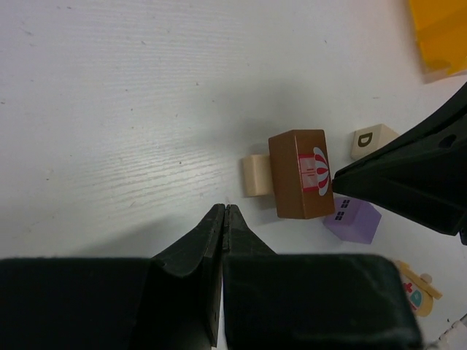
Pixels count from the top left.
Operator: When grasped by the same hand, would the pale tan block at [257, 164] stick out less far from the fingers than the brown block at [300, 173]?
A) yes B) no
Robot: A) yes
Operator: If the pale tan block at [257, 164] were packed so it is in the same image column as the purple-faced block at [354, 222], would that mean pushing it right?
A) yes B) no
Robot: A) yes
Operator: After rotating the image a quarter turn to the right, would the pale tan block at [257, 164] sit above or below the purple-faced block at [354, 222]?
A) above B) below
Robot: A) above
Operator: For a product photo, which of the pale tan block at [257, 164] or the brown block at [300, 173] would need the bigger light tent?
A) the pale tan block B) the brown block
Robot: B) the brown block
